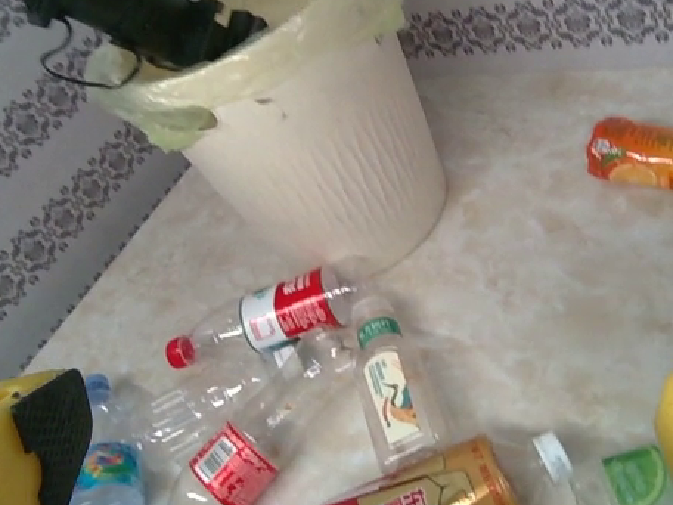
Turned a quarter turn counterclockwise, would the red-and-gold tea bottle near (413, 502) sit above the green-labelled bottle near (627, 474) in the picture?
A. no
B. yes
A. no
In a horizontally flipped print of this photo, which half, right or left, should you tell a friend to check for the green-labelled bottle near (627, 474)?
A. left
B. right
A. left
